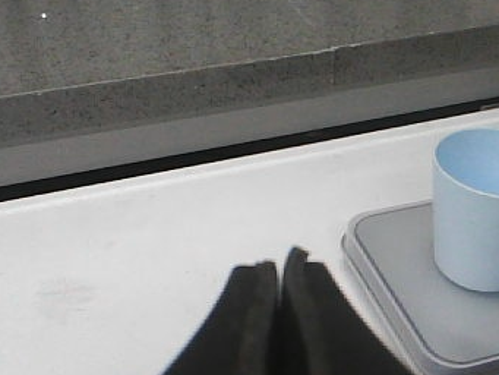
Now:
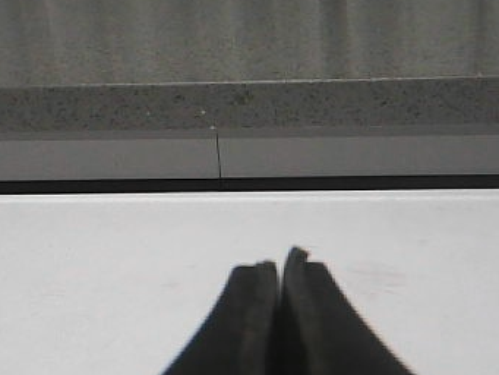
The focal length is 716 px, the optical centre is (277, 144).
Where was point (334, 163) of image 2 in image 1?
[15, 172]
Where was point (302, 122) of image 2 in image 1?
out of view
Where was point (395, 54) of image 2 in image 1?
[62, 52]
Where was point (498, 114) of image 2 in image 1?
[165, 108]
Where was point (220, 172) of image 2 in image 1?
out of view
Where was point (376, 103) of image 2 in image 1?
[47, 113]
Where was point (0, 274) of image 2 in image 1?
out of view
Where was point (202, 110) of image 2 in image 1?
out of view
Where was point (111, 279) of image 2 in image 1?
out of view
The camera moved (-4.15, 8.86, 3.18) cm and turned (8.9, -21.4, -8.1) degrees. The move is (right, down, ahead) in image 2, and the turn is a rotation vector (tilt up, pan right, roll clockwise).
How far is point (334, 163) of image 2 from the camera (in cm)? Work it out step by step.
Same point in image 1: (15, 172)
Lens distortion: small
With the camera's turn undone = (15, 172) rotated by (-8.9, 21.4, 8.1) degrees = (282, 263)
Disparity in y = 263 - 163 = 100 px
Pixels from centre = 263 - 144 = 119 px
Depth = (focal length * move down - pixels from centre * move ahead) / disparity = (716 * 8.86 - 119 * 3.18) / 100 = (6343.76 - 378.42) / 100 = 5965.34 / 100 = 59.7 cm
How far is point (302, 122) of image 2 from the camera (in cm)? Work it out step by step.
Same point in image 1: out of view, so can't triangulate
Depth ~ 57.2 cm
